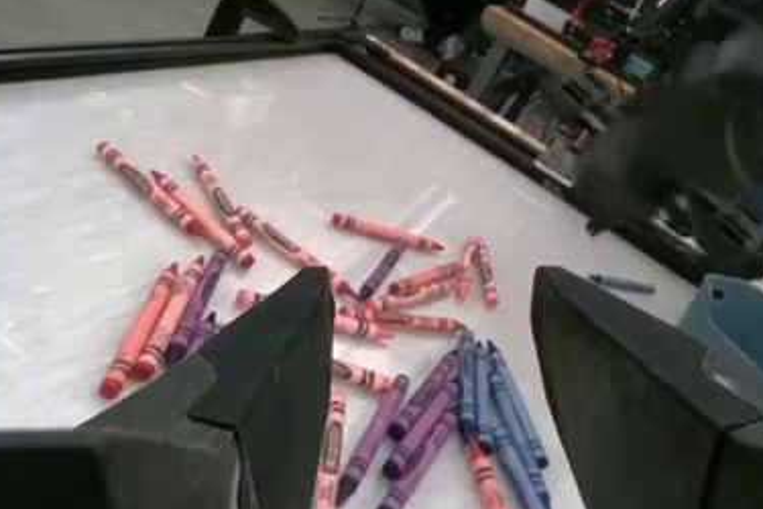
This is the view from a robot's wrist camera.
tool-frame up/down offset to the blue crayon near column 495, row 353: down by 16 cm
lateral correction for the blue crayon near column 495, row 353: right by 6 cm
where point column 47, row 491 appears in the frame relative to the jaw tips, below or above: below
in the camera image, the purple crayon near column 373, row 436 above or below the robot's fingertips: below
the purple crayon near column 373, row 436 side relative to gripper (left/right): left
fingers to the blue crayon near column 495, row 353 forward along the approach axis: 22 cm
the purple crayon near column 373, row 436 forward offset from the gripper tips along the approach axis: 13 cm
